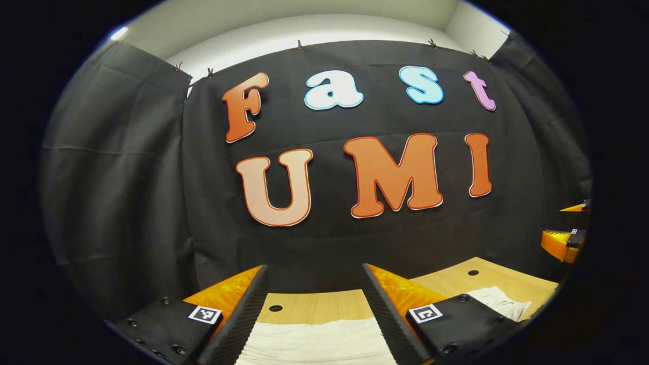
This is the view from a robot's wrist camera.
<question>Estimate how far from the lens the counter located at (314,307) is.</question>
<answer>roughly 55.6 cm</answer>
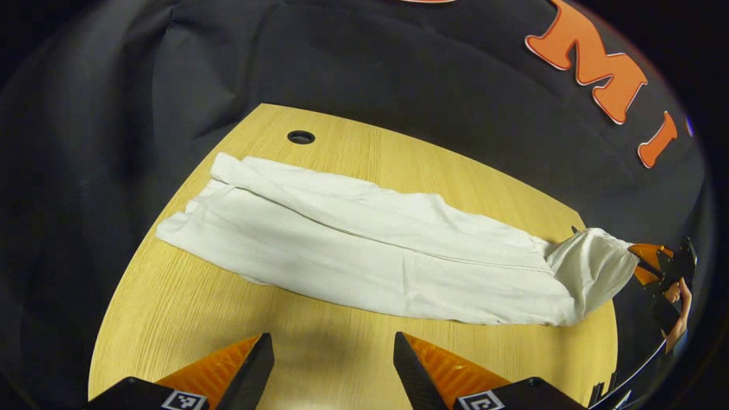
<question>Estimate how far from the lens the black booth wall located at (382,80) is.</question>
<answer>roughly 50.2 cm</answer>
